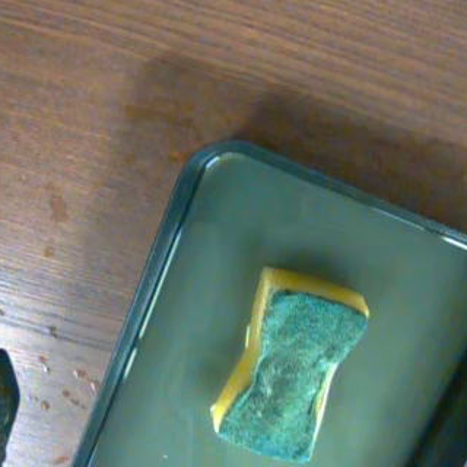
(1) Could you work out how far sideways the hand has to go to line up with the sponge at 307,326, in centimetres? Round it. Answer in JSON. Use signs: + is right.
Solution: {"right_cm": 3}
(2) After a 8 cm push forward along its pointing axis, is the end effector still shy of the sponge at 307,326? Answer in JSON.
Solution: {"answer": true}
